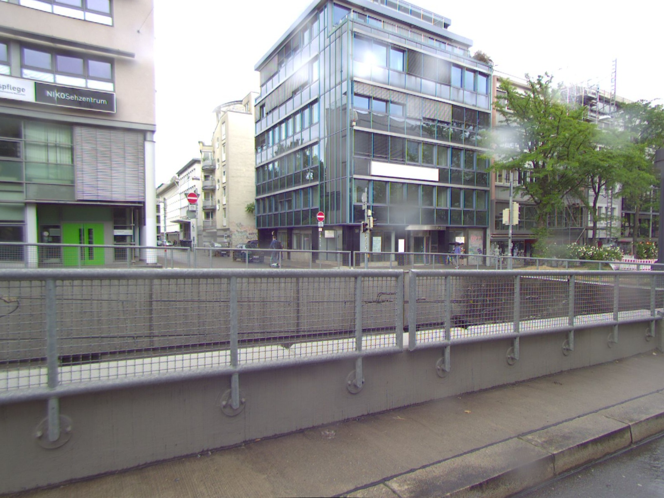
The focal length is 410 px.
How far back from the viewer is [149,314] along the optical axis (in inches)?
385

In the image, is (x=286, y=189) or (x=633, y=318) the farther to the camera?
(x=286, y=189)

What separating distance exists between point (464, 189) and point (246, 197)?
2878cm

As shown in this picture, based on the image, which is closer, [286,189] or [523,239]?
[286,189]

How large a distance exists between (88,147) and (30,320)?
1357cm

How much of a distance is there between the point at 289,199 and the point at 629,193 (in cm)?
2874

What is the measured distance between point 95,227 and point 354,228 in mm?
15445

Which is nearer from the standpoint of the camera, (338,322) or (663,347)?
(663,347)

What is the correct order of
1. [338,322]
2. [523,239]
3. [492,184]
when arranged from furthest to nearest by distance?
[523,239]
[492,184]
[338,322]

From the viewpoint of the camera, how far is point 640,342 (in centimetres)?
580

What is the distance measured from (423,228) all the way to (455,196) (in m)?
8.49

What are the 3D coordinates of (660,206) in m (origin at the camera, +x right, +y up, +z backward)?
(11.78, 1.44, -14.82)

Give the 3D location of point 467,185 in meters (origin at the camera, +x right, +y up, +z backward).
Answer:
(11.18, 5.00, -33.87)

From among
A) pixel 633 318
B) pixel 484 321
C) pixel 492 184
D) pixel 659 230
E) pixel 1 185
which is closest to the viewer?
pixel 633 318

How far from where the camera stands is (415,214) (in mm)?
30660

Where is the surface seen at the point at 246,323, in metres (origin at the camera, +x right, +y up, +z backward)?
(-2.33, -1.94, -11.09)

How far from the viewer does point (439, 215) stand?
3208 cm

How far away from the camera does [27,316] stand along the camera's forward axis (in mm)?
8563

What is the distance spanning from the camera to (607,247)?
34.4 meters

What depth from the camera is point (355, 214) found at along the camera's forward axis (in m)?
27.7

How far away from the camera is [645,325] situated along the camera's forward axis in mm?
5785

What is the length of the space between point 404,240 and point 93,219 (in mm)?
20713

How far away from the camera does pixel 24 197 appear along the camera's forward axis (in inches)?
715
